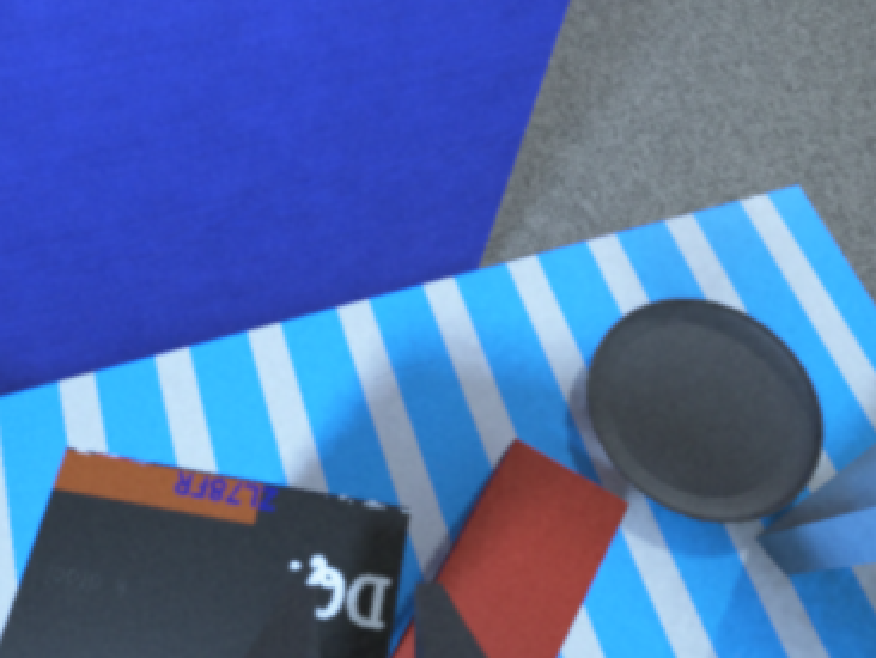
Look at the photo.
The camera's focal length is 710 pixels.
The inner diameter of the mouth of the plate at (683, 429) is 12.9 cm.
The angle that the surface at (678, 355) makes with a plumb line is 90 degrees.
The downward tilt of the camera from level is 65 degrees.
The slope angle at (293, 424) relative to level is 0 degrees.
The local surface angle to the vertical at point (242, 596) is 90 degrees.
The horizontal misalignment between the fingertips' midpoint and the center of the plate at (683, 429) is 22.9 cm.
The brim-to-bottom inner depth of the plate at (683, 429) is 0.7 cm.
